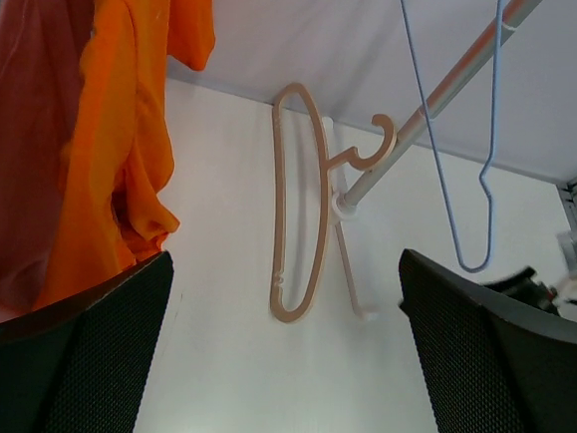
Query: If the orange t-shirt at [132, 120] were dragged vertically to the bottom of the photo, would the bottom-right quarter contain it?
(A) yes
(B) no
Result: B
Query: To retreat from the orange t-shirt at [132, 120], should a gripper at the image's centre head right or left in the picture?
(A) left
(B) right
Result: B
